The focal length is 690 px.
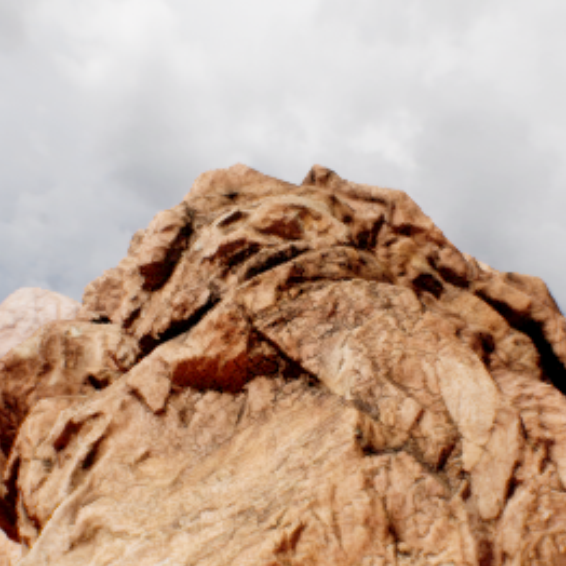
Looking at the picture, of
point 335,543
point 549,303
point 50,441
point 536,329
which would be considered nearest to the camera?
point 335,543

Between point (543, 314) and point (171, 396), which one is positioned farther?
point (543, 314)

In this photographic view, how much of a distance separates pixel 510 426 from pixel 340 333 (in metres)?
8.76

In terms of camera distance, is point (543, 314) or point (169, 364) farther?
point (543, 314)

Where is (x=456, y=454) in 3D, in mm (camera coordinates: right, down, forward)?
(7320, 7393, 28812)

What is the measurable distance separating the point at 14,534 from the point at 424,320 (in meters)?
23.6

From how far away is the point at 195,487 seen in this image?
26.6 meters

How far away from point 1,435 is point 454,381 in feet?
107

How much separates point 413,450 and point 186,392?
32.5ft

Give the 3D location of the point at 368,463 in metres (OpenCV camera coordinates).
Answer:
(3.30, 7.14, 26.46)

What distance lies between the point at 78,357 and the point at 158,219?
1427 cm

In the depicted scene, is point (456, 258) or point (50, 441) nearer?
point (50, 441)

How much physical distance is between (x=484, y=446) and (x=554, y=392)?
7.13 m

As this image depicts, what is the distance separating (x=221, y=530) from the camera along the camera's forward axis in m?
24.7

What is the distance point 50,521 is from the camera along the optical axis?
25.8 meters

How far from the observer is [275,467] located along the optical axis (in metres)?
26.5

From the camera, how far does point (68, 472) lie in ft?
91.7

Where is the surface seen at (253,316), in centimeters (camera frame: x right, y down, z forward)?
(-129, 164, 3027)

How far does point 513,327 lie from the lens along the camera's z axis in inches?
1523

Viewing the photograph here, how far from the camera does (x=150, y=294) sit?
33.8m

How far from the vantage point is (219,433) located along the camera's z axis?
94.8 feet

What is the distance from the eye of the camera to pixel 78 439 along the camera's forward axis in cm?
2879

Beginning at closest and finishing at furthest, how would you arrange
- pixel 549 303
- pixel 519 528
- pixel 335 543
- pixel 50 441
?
pixel 335 543 → pixel 519 528 → pixel 50 441 → pixel 549 303
